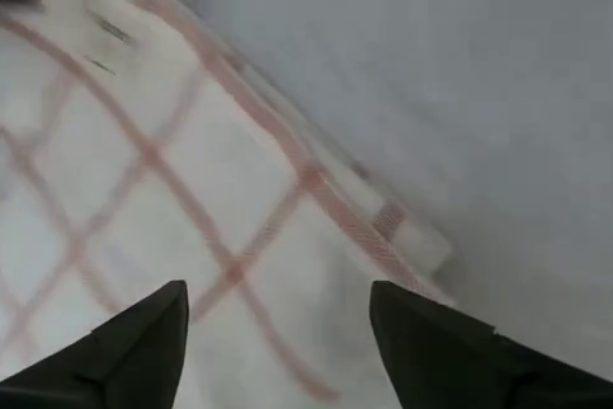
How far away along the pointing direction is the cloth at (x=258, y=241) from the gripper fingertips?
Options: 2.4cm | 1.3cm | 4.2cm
4.2cm
